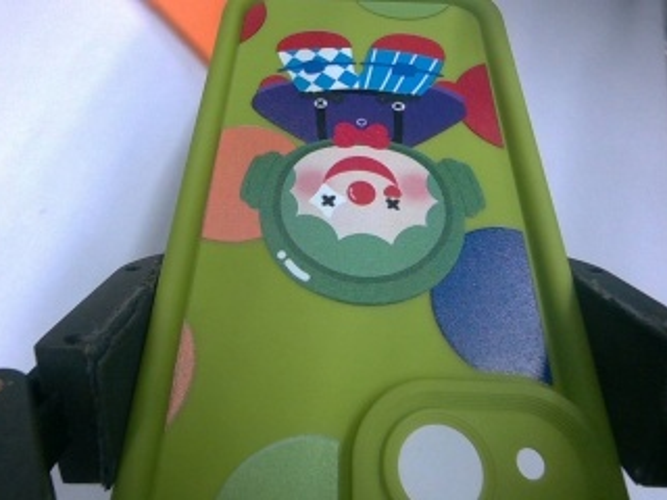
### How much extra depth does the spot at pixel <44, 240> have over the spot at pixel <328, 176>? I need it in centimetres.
8.9 cm

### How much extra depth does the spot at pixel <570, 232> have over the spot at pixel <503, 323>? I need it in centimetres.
12.6 cm

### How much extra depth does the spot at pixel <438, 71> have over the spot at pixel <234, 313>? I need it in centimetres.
3.1 cm

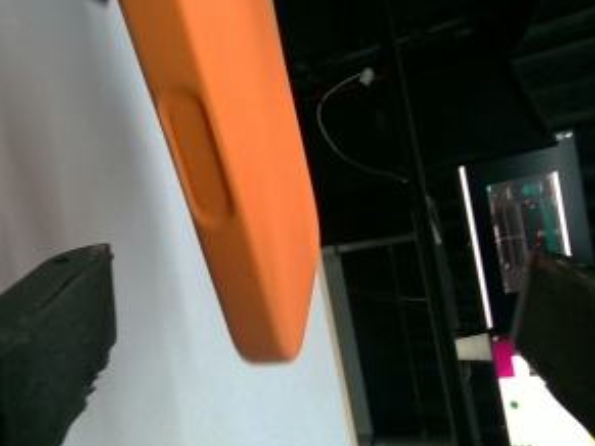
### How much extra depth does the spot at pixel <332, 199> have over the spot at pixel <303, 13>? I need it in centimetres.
27.1 cm

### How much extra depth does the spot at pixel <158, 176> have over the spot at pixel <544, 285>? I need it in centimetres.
13.2 cm

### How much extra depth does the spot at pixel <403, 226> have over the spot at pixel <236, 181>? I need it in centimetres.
151.9 cm

